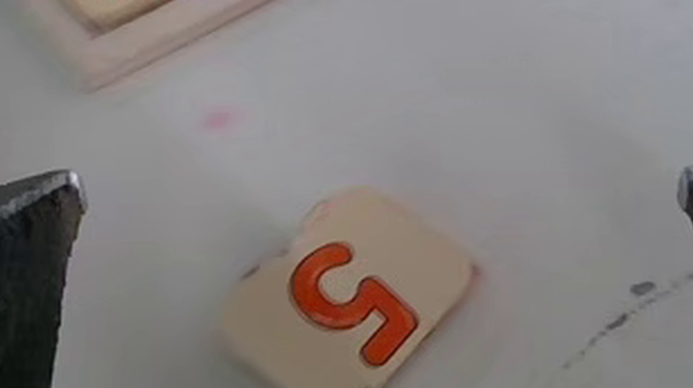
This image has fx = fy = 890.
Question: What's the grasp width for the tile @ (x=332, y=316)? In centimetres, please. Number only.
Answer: 2.6

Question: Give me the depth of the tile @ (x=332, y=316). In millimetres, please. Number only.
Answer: 139

